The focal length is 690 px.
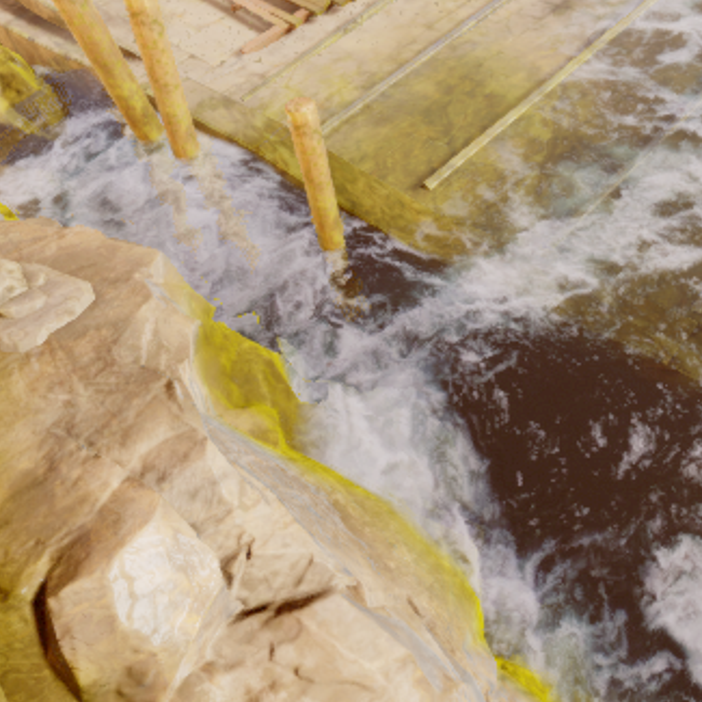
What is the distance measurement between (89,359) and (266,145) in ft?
14.4

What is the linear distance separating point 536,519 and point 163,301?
362 cm

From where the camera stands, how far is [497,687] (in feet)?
12.4

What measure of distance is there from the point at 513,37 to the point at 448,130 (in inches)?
84.6

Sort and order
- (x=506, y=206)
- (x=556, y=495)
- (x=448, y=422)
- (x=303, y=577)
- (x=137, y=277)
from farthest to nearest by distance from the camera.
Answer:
(x=506, y=206) > (x=448, y=422) > (x=556, y=495) > (x=137, y=277) > (x=303, y=577)

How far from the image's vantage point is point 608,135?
776cm

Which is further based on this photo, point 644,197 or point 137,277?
point 644,197

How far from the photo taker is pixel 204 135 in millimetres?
9033

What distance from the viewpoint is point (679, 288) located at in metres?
6.24

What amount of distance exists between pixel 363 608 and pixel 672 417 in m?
3.79

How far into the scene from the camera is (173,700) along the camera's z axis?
11.1 feet

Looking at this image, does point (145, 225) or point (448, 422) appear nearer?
point (448, 422)

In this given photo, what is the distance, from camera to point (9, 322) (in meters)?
5.23

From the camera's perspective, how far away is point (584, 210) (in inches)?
275

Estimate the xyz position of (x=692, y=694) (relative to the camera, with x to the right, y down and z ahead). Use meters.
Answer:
(2.51, 2.52, 4.83)

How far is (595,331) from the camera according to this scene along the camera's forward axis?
239 inches

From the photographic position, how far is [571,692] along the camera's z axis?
171 inches

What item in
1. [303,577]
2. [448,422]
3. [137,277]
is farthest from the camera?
[448,422]

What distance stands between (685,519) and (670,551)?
0.34 metres

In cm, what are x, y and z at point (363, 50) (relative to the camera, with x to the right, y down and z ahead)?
(20, -402, 950)

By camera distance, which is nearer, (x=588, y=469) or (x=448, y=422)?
(x=588, y=469)

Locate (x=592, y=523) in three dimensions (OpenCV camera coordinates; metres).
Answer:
(2.10, 1.50, 5.80)

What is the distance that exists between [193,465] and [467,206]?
455 centimetres
